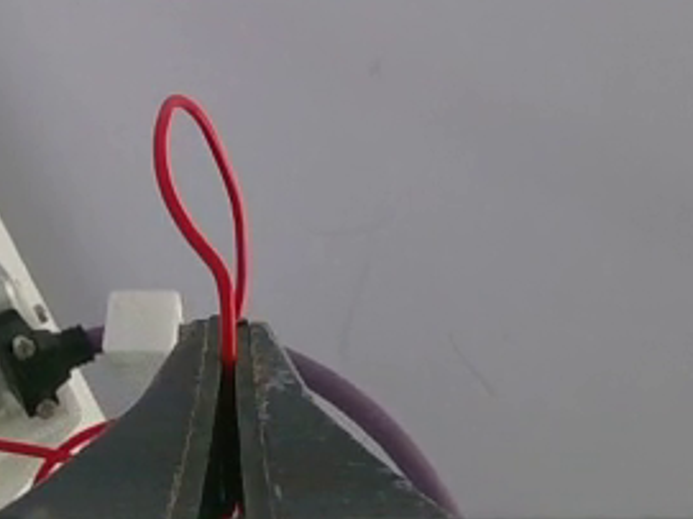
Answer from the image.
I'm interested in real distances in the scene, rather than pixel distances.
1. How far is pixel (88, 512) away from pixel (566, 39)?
723 mm
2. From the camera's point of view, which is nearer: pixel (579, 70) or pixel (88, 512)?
It's pixel (88, 512).
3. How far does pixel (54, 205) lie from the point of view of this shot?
It's about 873 mm away.
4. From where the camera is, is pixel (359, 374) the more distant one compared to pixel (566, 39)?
yes
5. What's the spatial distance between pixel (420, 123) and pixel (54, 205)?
That's roughly 332 mm.
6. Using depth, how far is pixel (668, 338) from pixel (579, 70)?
~222 mm
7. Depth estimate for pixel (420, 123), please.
Roughly 794 mm from the viewpoint.
